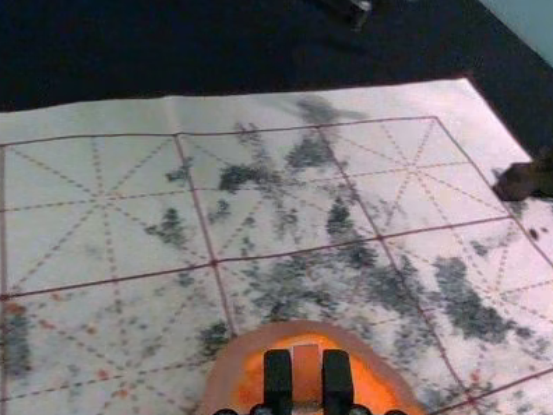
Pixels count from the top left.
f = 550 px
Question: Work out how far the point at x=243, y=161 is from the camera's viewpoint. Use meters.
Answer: 0.339 meters.

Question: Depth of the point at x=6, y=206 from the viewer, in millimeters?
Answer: 284 millimeters.

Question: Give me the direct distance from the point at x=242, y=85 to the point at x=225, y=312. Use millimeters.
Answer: 185 millimeters.

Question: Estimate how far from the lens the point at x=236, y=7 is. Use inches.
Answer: 18.2 inches.

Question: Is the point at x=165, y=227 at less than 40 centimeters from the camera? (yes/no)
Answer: Yes.

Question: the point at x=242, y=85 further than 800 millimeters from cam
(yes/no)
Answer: No.

